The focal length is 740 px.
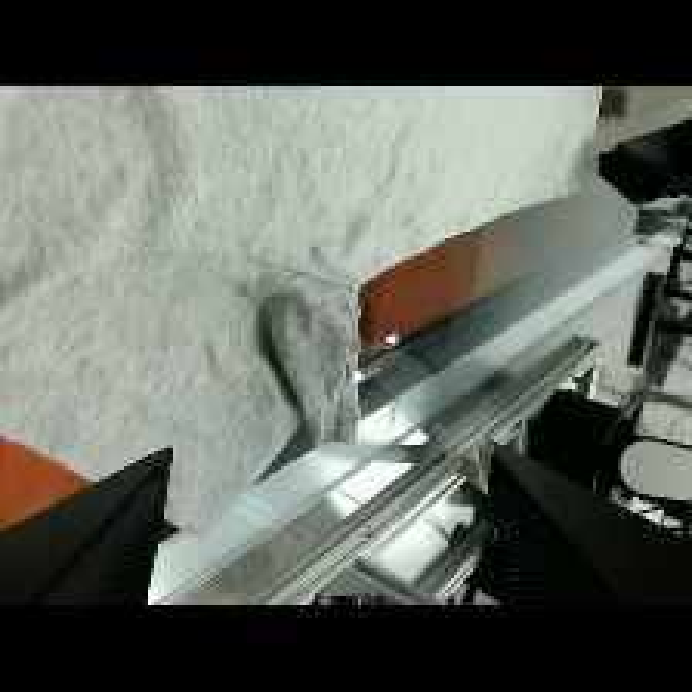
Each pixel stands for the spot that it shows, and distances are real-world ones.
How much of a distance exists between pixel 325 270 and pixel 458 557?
40.2 cm

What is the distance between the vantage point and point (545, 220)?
2.290ft

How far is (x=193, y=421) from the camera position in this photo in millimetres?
379

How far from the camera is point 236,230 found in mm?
361

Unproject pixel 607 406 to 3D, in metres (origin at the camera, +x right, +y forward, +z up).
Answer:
(0.290, 0.756, -0.049)

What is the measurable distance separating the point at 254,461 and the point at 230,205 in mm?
148

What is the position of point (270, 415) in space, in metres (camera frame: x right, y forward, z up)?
(-0.030, 0.428, -0.033)

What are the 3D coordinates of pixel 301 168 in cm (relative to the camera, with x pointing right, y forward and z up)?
(-1.1, 38.5, 9.8)

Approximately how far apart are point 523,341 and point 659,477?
0.18 m

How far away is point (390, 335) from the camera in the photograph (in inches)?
21.10

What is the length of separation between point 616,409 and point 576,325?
5.55 inches

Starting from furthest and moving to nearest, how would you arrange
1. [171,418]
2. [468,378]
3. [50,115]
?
[468,378], [171,418], [50,115]

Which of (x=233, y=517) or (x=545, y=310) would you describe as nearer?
(x=233, y=517)

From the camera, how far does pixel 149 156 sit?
30.7cm

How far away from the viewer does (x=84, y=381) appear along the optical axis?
1.039 ft

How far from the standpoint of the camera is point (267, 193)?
370 millimetres

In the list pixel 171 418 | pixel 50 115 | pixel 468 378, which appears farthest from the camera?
pixel 468 378

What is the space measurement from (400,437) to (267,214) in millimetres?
245

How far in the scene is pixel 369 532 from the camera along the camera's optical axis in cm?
54.4

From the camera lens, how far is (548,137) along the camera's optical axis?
628mm

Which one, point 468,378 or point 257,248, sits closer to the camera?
point 257,248

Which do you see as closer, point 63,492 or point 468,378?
point 63,492

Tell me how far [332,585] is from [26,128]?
0.35m
